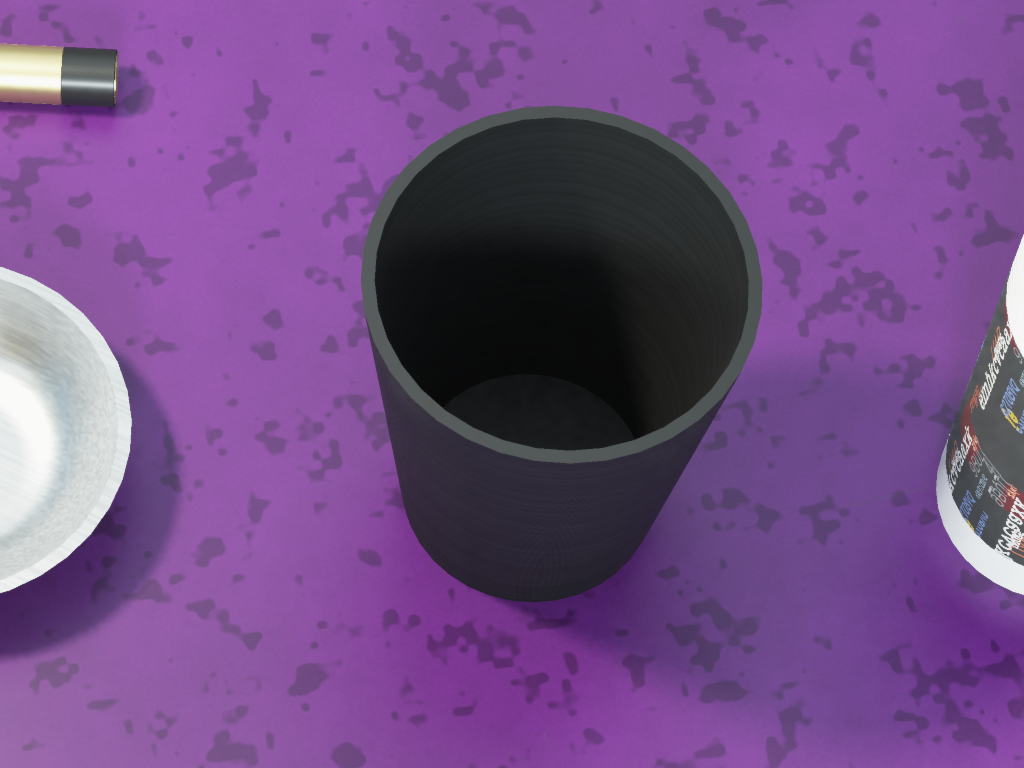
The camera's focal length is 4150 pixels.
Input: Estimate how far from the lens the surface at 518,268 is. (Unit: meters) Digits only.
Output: 0.96
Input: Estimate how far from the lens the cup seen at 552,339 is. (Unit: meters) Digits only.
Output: 0.99
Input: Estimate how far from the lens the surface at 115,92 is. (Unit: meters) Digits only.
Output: 1.02
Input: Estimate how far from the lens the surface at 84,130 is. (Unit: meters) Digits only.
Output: 1.03
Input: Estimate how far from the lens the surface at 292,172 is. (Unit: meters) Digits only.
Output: 1.02
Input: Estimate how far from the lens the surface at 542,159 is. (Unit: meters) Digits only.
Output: 0.93
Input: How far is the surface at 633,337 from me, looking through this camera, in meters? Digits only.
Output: 0.97
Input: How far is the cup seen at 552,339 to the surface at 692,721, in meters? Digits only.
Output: 0.10
